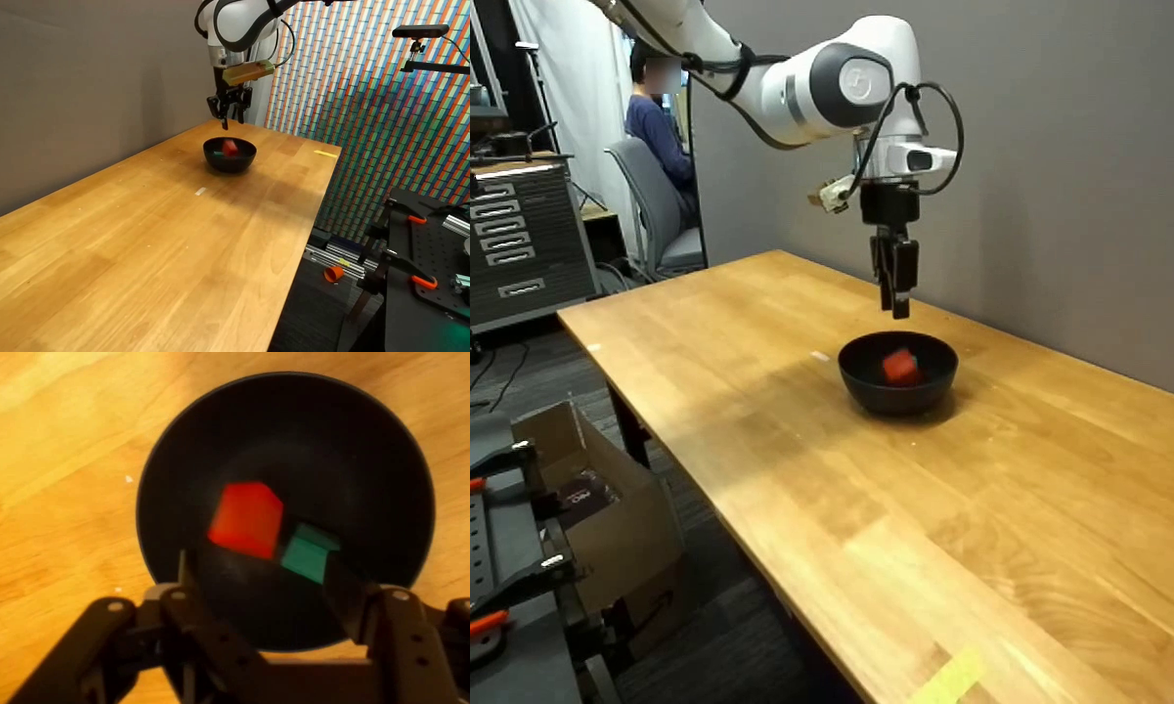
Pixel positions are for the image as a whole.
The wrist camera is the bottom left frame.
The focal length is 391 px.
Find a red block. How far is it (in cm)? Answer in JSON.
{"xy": [248, 520], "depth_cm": 24.4}
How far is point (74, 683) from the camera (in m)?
0.085
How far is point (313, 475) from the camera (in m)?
0.267
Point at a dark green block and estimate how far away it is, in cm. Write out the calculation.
Location: (307, 559)
Endpoints: (299, 575), (319, 533)
Size in pixels = √((319 - 299)² + (575 - 533)²) = 47 px
True size ≈ 3.2 cm
Depth = focal length × true size / size in pixels = 391 × 3.2 / 47 = 26.6 cm
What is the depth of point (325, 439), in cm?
25.0
